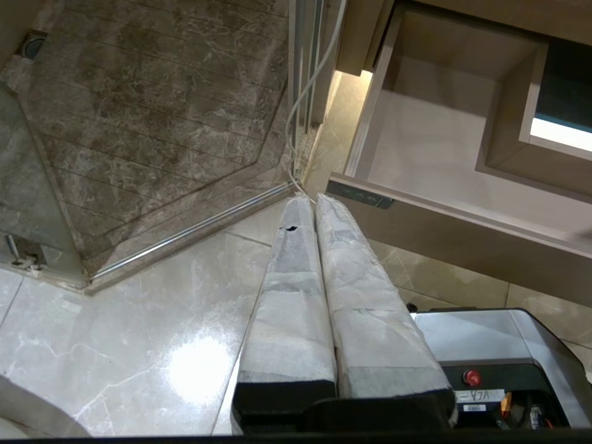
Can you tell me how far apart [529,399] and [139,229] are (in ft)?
2.792

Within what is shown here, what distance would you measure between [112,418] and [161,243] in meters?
0.386

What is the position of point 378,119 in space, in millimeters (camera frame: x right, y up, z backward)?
(158, 198, -788)

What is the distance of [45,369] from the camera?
84.9 centimetres

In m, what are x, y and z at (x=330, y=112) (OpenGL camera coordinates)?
(0.086, 0.284, -1.049)

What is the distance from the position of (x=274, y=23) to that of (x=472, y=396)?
99.5 centimetres

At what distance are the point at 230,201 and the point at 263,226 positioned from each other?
0.318 ft

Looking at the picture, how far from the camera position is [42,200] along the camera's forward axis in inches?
32.69

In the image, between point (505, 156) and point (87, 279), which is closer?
point (505, 156)

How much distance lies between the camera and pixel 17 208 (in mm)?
709

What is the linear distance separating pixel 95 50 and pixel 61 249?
56.9 cm

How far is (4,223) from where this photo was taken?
665 mm

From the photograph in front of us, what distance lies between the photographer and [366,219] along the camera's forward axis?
652mm

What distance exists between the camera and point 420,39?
768 millimetres

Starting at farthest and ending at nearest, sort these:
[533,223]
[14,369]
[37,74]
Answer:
1. [37,74]
2. [14,369]
3. [533,223]

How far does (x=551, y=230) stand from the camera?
0.753m

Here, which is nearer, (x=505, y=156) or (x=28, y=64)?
(x=505, y=156)

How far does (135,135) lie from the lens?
0.986 meters

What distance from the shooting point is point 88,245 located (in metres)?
0.924

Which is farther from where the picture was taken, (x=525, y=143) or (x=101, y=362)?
(x=101, y=362)

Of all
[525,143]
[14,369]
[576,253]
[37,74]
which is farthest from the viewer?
[37,74]

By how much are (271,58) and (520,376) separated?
2.982 feet

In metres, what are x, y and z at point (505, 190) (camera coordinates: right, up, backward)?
(0.389, 0.059, -0.768)
